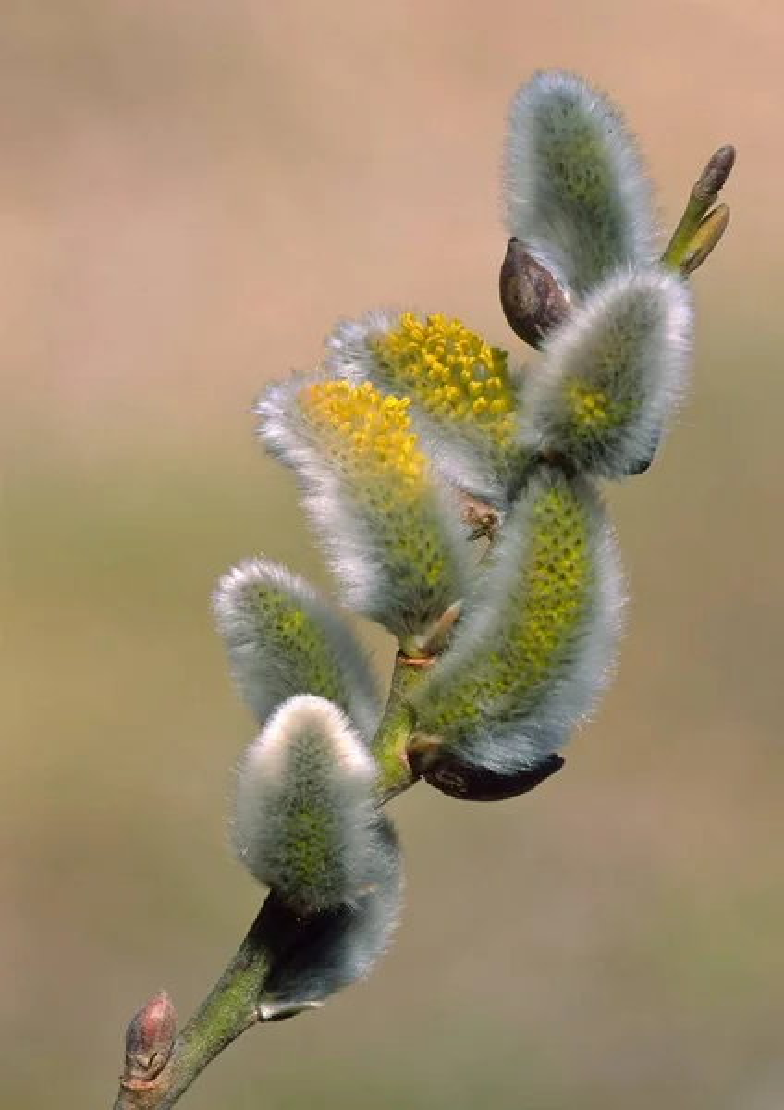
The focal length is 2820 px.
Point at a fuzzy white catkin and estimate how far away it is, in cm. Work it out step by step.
Position in the image: (368, 520)
Endpoints: (272, 387), (439, 616)
Size in pixels = sqrt((439 - 272)^2 + (616 - 387)^2) = 283 px
Real size: about 2.5 cm
Depth = focal length * real size / size in pixels = 2820 * 2.5 / 283 = 24.9 cm
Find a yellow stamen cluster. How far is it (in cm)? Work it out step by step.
Position in the image: (450, 372)
Endpoints: (372, 335), (513, 415)
Size in pixels = sqrt((513 - 372)^2 + (415 - 335)^2) = 162 px
Real size: about 1.4 cm
Depth = focal length * real size / size in pixels = 2820 * 1.4 / 162 = 24.4 cm
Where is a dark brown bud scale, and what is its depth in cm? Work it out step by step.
Position in the image: (489, 779)
Endpoints: (426, 781), (559, 770)
Size in pixels = sqrt((559 - 426)^2 + (781 - 770)^2) = 133 px
Real size: about 1.2 cm
Depth = focal length * real size / size in pixels = 2820 * 1.2 / 133 = 25.4 cm
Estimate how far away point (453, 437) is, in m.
0.250
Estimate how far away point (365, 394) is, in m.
0.251
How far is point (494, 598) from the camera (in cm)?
24.0
